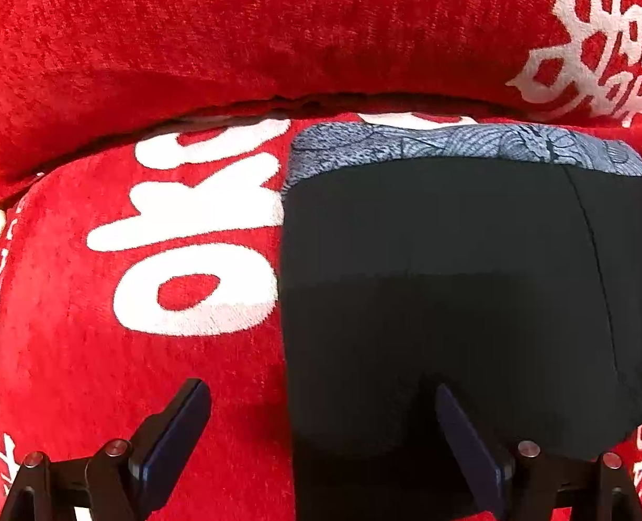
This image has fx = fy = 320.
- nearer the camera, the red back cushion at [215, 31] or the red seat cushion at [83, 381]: The red back cushion
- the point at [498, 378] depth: 11.0 centimetres
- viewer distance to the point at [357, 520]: 9.4 centimetres
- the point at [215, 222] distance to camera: 20.8 centimetres
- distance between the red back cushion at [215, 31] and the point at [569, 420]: 27.3 centimetres
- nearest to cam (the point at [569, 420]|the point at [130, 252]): The point at [569, 420]
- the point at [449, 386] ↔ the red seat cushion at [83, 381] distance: 23.2 centimetres
